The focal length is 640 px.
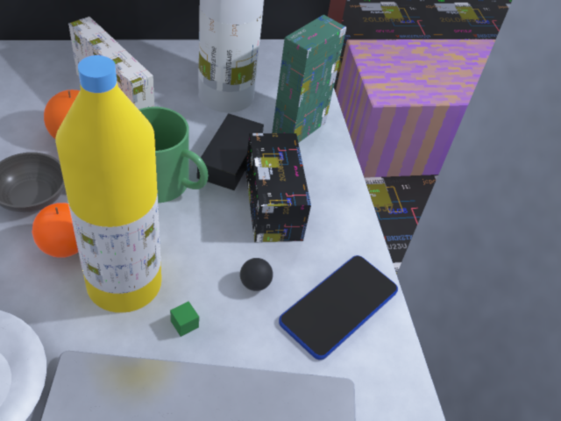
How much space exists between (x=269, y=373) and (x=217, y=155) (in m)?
0.317

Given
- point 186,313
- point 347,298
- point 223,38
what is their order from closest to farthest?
point 186,313 → point 347,298 → point 223,38

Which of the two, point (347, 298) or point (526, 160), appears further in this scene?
point (526, 160)

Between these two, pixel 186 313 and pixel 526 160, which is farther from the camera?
pixel 526 160

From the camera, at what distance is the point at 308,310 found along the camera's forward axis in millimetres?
754

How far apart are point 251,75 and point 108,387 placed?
0.498 m

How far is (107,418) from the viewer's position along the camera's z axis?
0.639 m

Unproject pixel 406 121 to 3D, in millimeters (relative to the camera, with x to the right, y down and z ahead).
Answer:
(403, -285, 2057)

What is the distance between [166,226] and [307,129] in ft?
0.871

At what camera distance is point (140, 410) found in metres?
0.649

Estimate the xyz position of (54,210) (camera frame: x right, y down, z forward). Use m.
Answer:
(-0.262, 0.000, 0.743)

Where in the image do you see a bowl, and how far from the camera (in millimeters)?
(25,181), 841 millimeters

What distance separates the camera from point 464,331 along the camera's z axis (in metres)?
1.418

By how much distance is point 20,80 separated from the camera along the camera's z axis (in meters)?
0.978

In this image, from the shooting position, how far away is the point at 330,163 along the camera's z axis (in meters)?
0.932

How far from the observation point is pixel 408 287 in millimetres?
1721

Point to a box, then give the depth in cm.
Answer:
(229, 151), 88.0 cm

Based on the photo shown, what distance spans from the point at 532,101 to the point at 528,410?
1.838 ft

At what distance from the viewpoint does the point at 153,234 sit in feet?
2.201

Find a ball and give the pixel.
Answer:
(256, 274)

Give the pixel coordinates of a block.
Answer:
(184, 318)
